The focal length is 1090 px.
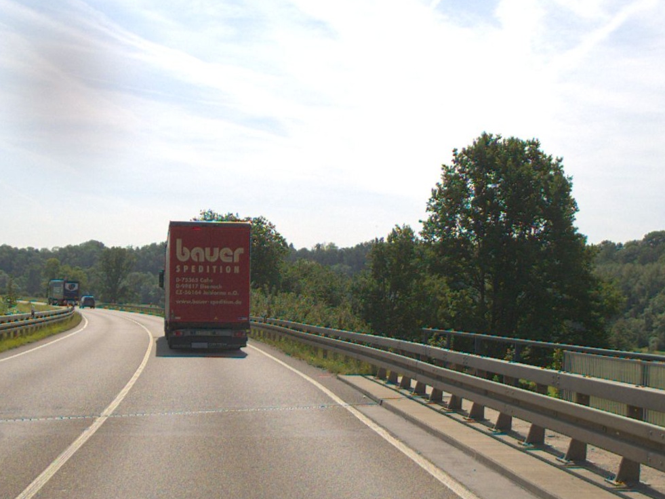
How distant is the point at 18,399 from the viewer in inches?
664

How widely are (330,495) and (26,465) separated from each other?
3152 millimetres

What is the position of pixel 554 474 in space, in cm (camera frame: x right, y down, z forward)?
(197, 191, 979)

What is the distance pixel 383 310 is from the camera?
254 ft

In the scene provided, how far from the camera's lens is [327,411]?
15876 mm

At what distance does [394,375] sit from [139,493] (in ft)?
42.5

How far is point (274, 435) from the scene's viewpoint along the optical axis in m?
13.0

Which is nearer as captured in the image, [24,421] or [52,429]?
[52,429]

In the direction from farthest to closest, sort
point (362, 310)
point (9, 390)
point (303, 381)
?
point (362, 310), point (303, 381), point (9, 390)

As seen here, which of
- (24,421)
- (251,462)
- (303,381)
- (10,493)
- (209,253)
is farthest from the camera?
(209,253)

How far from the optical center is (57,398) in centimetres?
1710

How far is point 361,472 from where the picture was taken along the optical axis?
10143 mm

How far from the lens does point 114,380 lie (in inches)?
845

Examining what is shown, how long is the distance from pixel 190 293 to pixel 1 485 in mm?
24205

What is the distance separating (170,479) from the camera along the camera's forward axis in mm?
9533

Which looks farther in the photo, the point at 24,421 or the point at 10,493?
the point at 24,421

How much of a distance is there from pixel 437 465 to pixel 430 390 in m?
8.55

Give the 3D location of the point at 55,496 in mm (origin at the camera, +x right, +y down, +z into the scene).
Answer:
(-2219, 1885, 8576)

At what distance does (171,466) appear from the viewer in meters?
10.3

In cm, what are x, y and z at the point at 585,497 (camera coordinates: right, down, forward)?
(197, 185, 860)

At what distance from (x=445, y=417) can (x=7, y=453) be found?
6155 mm

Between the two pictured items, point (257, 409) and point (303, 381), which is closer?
point (257, 409)

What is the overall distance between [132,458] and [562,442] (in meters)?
4.77
